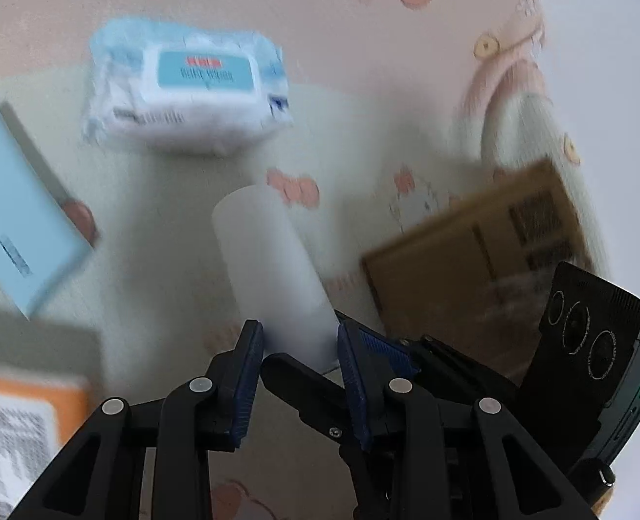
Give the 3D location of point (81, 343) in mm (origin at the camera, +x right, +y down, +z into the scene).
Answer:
(-142, 52, 133)

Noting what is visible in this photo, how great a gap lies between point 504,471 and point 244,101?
251mm

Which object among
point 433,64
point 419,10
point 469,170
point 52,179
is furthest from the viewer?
point 469,170

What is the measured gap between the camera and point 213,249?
0.206m

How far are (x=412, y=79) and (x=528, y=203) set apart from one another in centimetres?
33.1

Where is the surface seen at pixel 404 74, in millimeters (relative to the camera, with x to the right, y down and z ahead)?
(129, -275, 374)

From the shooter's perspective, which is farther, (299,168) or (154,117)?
(299,168)

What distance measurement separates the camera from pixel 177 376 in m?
0.166

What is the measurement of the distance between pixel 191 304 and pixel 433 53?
0.470 metres

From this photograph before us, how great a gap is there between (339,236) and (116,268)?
0.195 metres

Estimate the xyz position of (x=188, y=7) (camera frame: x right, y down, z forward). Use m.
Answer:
(-0.115, -0.227, 0.179)

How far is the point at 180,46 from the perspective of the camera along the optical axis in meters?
0.174

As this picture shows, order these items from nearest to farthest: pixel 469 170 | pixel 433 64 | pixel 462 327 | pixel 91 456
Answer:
pixel 91 456 → pixel 462 327 → pixel 433 64 → pixel 469 170

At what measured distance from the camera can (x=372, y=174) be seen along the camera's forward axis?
346 millimetres

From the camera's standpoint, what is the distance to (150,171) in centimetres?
18.9

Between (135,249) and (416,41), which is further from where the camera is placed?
(416,41)

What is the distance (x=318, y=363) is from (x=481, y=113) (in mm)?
528

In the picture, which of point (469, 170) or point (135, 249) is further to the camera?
point (469, 170)

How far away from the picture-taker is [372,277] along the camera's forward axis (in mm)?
285

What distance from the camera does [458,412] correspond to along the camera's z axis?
7.2 cm

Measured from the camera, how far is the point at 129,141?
16.5 centimetres

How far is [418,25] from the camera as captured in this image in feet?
1.023

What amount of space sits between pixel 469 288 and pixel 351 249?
0.121 metres
